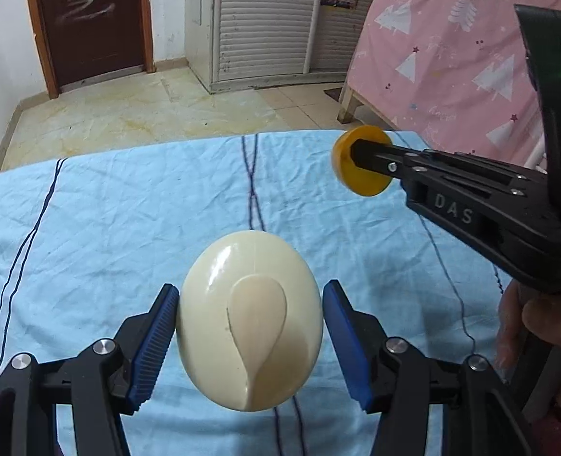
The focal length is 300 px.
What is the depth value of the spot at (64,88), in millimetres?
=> 1668 millimetres from the camera.
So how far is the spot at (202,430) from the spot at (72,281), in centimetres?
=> It's about 14.2 centimetres.
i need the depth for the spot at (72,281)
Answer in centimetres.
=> That's 17.9 centimetres.
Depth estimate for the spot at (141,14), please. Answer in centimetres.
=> The spot at (141,14) sits about 156.5 centimetres away.
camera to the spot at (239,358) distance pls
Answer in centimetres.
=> Roughly 9.8 centimetres.
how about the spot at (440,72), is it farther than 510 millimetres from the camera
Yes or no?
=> yes
